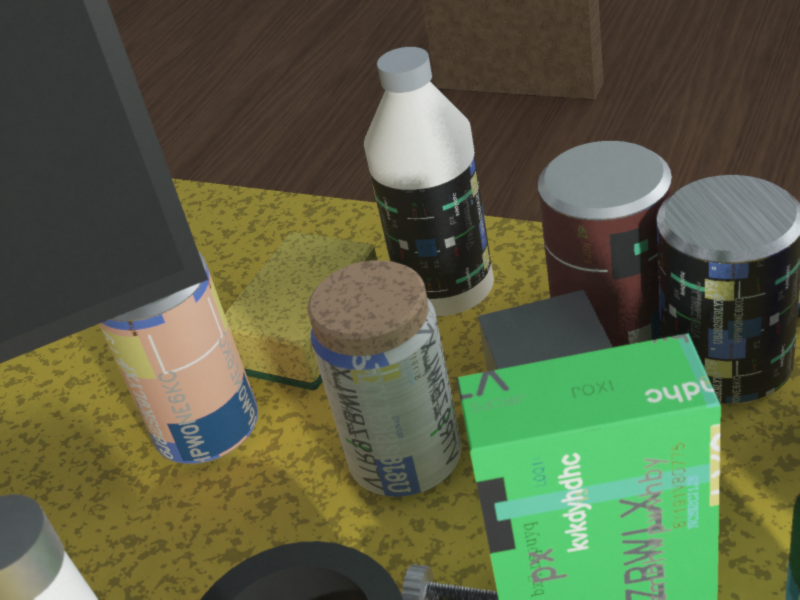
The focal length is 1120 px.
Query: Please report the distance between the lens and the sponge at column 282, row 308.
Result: Approx. 69.6 centimetres.
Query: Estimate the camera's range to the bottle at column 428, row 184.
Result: Approx. 66.0 centimetres.
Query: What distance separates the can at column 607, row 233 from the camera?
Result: Approx. 60.7 centimetres.
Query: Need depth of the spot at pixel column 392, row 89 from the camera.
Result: Approx. 64.2 centimetres.
